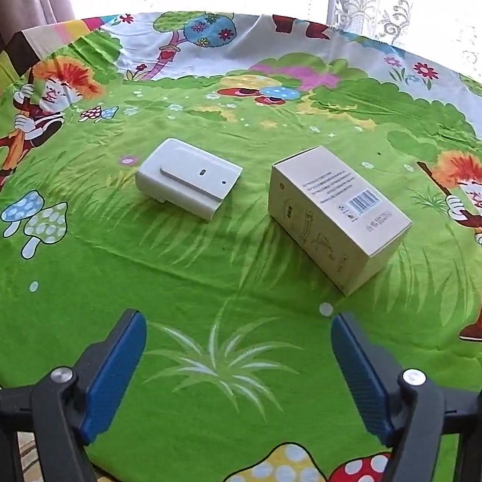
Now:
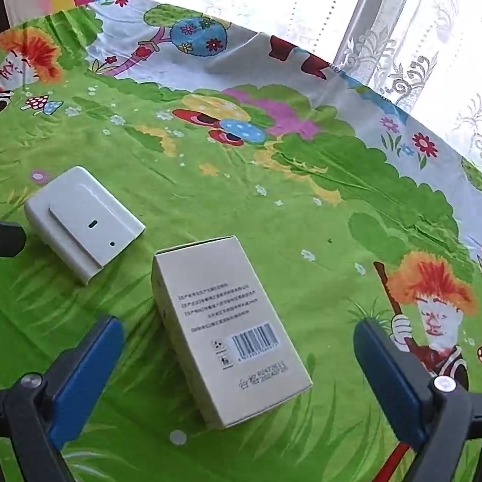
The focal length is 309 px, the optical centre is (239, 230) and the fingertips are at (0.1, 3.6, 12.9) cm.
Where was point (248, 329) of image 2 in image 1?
[357, 195]
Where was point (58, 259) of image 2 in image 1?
[179, 208]
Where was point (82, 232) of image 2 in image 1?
[196, 180]
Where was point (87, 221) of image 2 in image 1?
[197, 171]
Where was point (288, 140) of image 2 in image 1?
[318, 91]
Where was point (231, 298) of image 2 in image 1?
[337, 179]
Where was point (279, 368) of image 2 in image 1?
[387, 215]
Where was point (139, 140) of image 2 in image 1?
[202, 117]
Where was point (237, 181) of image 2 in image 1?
[295, 127]
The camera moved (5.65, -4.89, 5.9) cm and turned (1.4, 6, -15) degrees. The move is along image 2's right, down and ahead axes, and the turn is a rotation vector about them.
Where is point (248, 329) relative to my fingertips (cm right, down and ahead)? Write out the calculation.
Match in image 1: (357, 195)
Lens distortion: small
With the camera's turn undone = (357, 195) rotated by (-1.4, -6, 15) degrees = (325, 230)
Shift in y = 230 − 329 = -99 px
Pixels from centre = 230 − 230 = 0 px
Depth = (focal length × move down − pixels from centre × move ahead) ÷ shift = (309 × (-4.89) − 0 × 5.9) ÷ (-99) = (-1511.01 − 0) ÷ (-99) = -1511.01 ÷ (-99) = 15.3 cm
Right of the camera ≈ 0.5 cm
Down from the camera ≈ 5.1 cm
Offset = (right, down, depth) − fingertips = (0.5, 5.1, 15.3) − (0.1, 3.6, 12.9) = (0.4, 1.5, 2.4) cm
If I closed now, would that point be between the fingertips? no
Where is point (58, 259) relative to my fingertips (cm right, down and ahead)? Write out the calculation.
Match in image 1: (179, 208)
Lens distortion: too large to triangulate
Estimated depth ≈ 19.4 cm
Right of the camera ≈ -13.1 cm
Down from the camera ≈ 2.1 cm
Offset = (right, down, depth) − fingertips = (-13.1, 2.1, 19.4) − (0.1, 3.6, 12.9) = (-13.2, -1.5, 6.5) cm
If I closed now, would that point be between the fingertips? no
